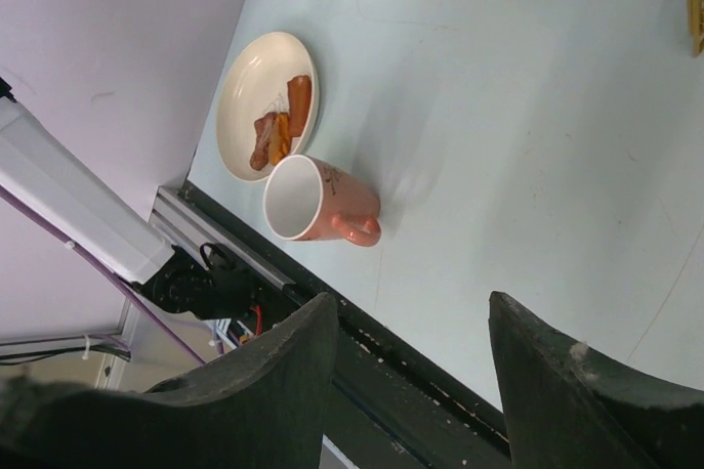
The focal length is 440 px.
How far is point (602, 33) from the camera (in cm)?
36.5
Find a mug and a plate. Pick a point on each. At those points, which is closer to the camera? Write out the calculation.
Mug: pixel (322, 207), depth ≈ 39.3 cm
Plate: pixel (274, 60), depth ≈ 59.0 cm
Comparison: 39.3 < 59.0
Closer to the camera: mug
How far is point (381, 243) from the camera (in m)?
0.48
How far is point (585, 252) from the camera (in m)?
0.36
